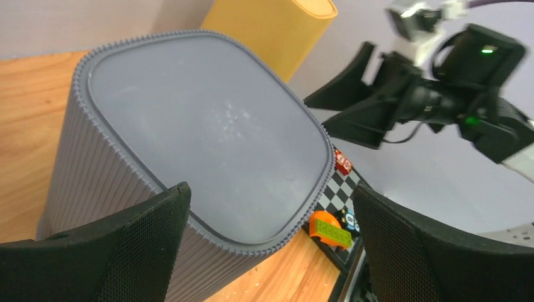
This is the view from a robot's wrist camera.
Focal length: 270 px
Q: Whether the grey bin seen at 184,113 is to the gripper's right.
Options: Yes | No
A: No
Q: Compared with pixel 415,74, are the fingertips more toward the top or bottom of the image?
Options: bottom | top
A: bottom
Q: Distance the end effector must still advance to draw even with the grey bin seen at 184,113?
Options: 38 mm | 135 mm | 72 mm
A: 72 mm
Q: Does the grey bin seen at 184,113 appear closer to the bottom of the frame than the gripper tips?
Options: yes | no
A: no
